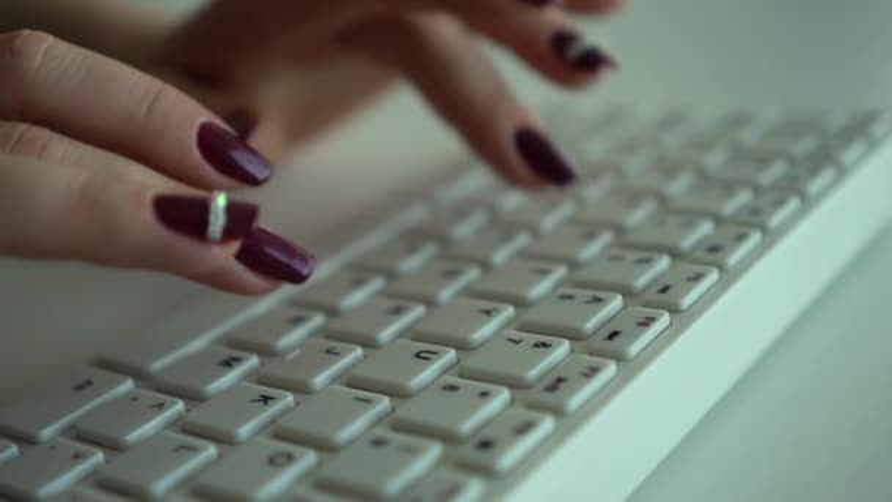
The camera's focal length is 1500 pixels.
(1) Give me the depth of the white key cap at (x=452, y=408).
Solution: 240 mm.
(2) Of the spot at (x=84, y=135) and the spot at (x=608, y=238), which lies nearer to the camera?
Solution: The spot at (x=84, y=135).
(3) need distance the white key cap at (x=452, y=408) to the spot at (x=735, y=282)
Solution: 63 mm.
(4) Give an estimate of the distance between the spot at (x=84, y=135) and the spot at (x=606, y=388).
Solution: 103 mm.
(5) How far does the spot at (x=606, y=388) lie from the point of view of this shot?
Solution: 243 mm.
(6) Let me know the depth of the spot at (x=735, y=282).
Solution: 272 mm.
